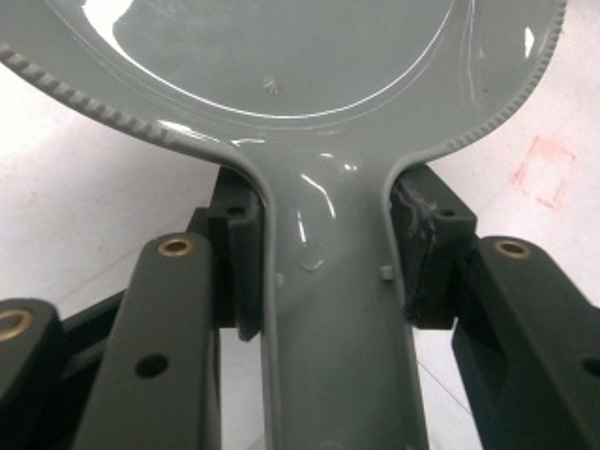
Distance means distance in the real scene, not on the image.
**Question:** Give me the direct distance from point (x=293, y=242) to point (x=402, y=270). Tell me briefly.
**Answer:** It comes to 2.4 cm.

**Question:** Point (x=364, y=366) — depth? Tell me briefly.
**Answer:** Around 8.0 cm.

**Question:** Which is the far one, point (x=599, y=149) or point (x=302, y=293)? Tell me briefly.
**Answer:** That's point (x=599, y=149).

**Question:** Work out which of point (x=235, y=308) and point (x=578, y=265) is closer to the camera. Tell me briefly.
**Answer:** Point (x=235, y=308), by the look of it.

